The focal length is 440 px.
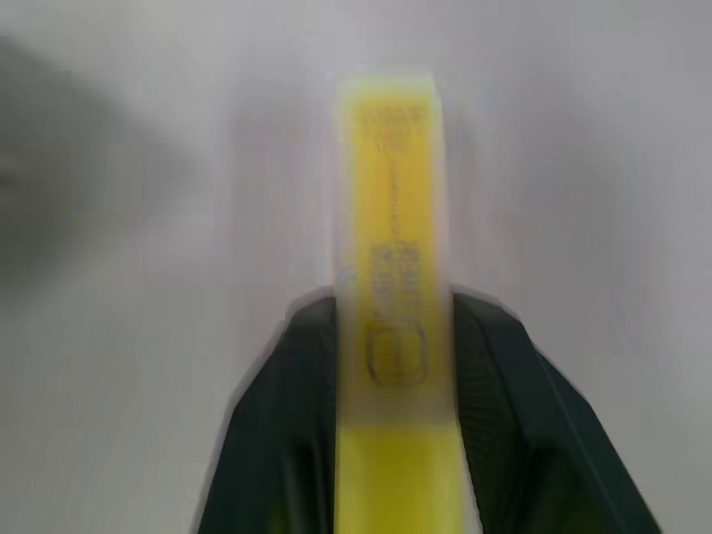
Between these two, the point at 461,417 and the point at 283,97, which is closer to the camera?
the point at 461,417

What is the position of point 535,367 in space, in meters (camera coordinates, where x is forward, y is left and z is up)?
(0.065, -0.028, -0.015)

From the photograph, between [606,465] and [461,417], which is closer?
[606,465]

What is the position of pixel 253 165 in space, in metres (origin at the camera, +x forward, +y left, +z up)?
(0.142, 0.031, 0.033)

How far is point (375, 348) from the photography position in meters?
0.086

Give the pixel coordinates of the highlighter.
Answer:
[391, 278]

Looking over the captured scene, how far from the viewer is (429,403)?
0.084 metres

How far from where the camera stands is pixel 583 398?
63 millimetres

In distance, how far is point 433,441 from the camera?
84 mm

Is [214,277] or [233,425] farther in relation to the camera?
[214,277]

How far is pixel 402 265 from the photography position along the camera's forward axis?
0.296ft

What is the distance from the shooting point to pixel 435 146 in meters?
0.096

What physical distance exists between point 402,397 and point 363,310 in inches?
0.72

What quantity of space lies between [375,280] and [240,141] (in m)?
0.081

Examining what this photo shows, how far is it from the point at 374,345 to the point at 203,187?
0.085m

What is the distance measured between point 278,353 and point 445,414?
3.5 cm

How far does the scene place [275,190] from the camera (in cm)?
14.0

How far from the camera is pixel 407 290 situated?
8.9cm
